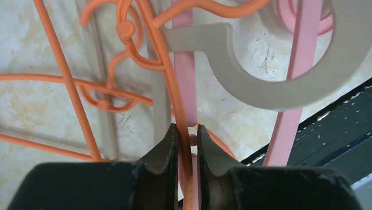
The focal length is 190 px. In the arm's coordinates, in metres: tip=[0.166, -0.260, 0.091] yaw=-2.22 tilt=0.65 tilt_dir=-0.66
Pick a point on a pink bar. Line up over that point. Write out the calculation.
Pink bar: pixel (184, 78)
Where the gripper would land: (188, 106)
Gap right in the image ~ -0.003 m
Gap up in the image ~ 0.039 m
Image right, in the arm's axes = (cos(yaw), sin(yaw)) = (cos(-2.22), sin(-2.22)) = (-0.605, -0.797)
Image up, in the arm's axes = (-sin(yaw), cos(yaw)) = (0.797, -0.605)
Move = gap right * image right + gap up * image up = -0.003 * (-0.605, -0.797) + 0.039 * (0.797, -0.605) = (0.033, -0.021) m
New position = tip + move = (0.166, -0.260) + (0.033, -0.021) = (0.199, -0.281) m
Length of the move = sqrt(0.033**2 + (-0.021)**2) = 0.039 m
Lined up before the move (within 0.02 m)? 0.039 >= 0.02, so no
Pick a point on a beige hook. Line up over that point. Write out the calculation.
Beige hook: pixel (271, 94)
Where the gripper would land: (188, 106)
Gap right in the image ~ 0.045 m
Gap up in the image ~ 0.034 m
Image right, in the arm's axes = (cos(yaw), sin(yaw)) = (cos(-2.22), sin(-2.22)) = (-0.605, -0.797)
Image up, in the arm's axes = (-sin(yaw), cos(yaw)) = (0.797, -0.605)
Move = gap right * image right + gap up * image up = 0.045 * (-0.605, -0.797) + 0.034 * (0.797, -0.605) = (0.000, -0.056) m
New position = tip + move = (0.166, -0.260) + (0.000, -0.056) = (0.166, -0.316) m
Length of the move = sqrt(0.000**2 + (-0.056)**2) = 0.056 m
Lined up before the move (within 0.02 m)? 0.056 >= 0.02, so no
